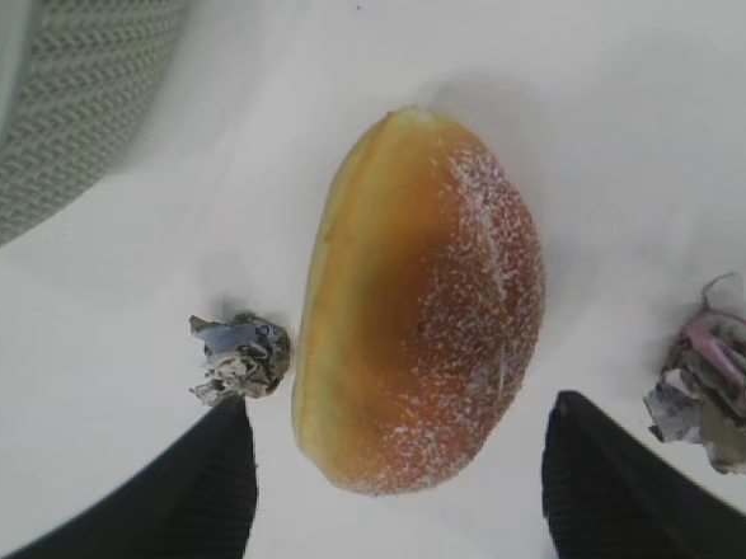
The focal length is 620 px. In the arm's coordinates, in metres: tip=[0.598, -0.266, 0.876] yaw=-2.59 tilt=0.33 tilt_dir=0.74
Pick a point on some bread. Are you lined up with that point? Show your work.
Bread: pixel (421, 299)
Where the gripper would land: (427, 346)
Gap right in the image: about -0.002 m
Gap up in the image: about 0.010 m
Image right, in the arm's axes = (cos(yaw), sin(yaw)) = (cos(-2.59), sin(-2.59)) = (-0.852, -0.524)
Image up, in the arm's axes = (-sin(yaw), cos(yaw)) = (0.524, -0.852)
Move = gap right * image right + gap up * image up = -0.002 * (-0.852, -0.524) + 0.010 * (0.524, -0.852) = (0.007, -0.007) m
New position = tip + move = (0.598, -0.266) + (0.007, -0.007) = (0.605, -0.273) m
Distance to move = sqrt(0.007^2 + (-0.007)^2) = 0.010 m
Lined up (within 0.02 m)? 0.010 < 0.02, so yes
